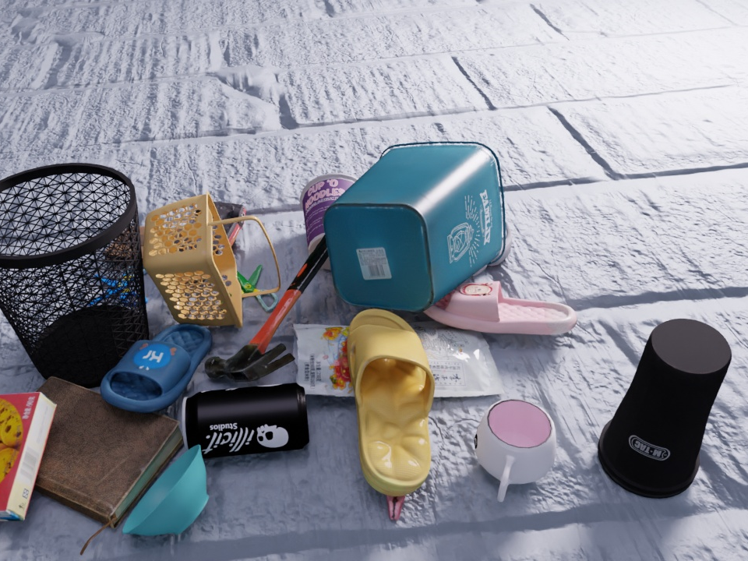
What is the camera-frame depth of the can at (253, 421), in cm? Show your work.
Edge pixels: (183, 427), (307, 414)
True size parallel to the image plane ≈ 15.0 cm
Size in pixels = sqrt((307 - 183)^2 + (427 - 414)^2) = 125 px
Focal length ≈ 710 px
Depth = focal length * true size / size in pixels = 710 * 15.0 / 125 = 85.2 cm
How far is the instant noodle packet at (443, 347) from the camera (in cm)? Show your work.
Edge pixels: (295, 360), (493, 359)
True size parallel to the image plane ≈ 26.7 cm
Size in pixels = sqrt((493 - 295)^2 + (360 - 359)^2) = 198 px
Depth = focal length * true size / size in pixels = 710 * 26.7 / 198 = 95.7 cm
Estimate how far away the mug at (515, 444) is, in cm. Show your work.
Edge pixels: (502, 400), (502, 501)
True size parallel to the image plane ≈ 11.4 cm
Size in pixels = 501 - 400 = 101 px
Depth = focal length * true size / size in pixels = 710 * 11.4 / 101 = 80.1 cm
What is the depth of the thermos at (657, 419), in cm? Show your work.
Edge pixels: (689, 318), (636, 493)
True size parallel to the image plane ≈ 19.5 cm
Size in pixels = sqrt((689 - 636)^2 + (493 - 318)^2) = 183 px
Depth = focal length * true size / size in pixels = 710 * 19.5 / 183 = 75.7 cm
